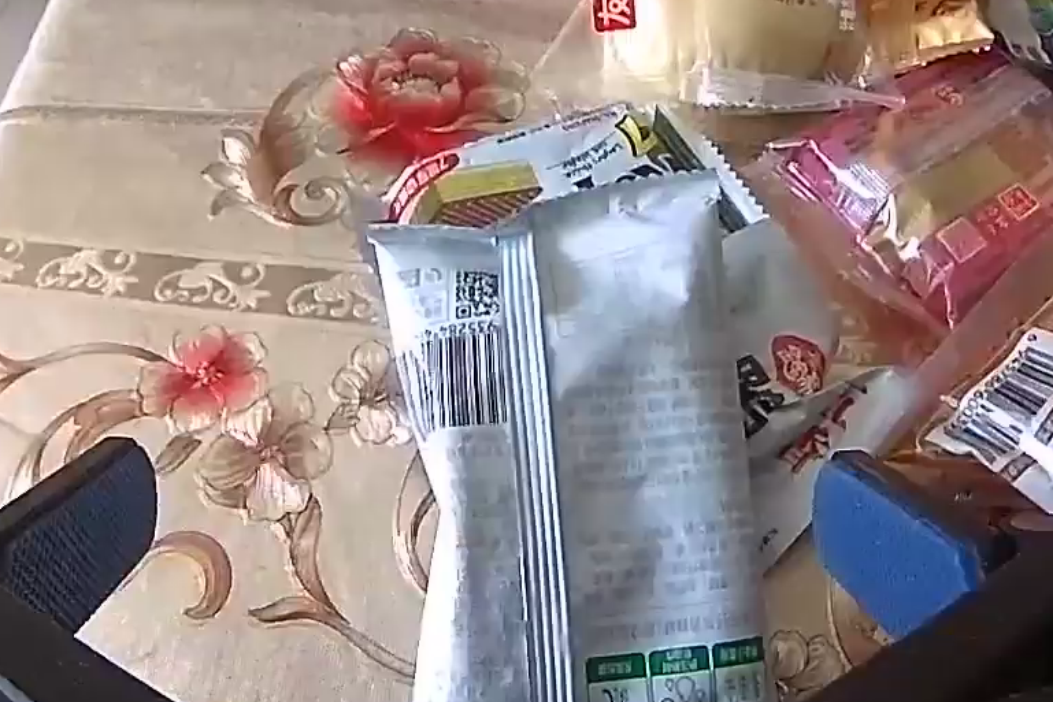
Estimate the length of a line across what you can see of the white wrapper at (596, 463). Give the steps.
True size ≈ 5.6 cm
Edge pixels: (430, 480), (744, 448)
Apparent size = √((744 - 430)² + (480 - 448)²) = 316 px
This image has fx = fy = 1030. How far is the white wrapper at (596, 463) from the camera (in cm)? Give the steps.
Distance from the camera = focal length × true size / apparent size = 1030 × 5.6 / 316 = 18.3 cm
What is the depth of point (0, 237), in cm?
25.4
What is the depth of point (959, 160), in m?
0.22
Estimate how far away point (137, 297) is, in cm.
23.8
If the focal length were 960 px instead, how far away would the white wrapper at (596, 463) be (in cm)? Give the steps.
Distance from the camera = focal length × true size / apparent size = 960 × 5.6 / 316 = 17.0 cm
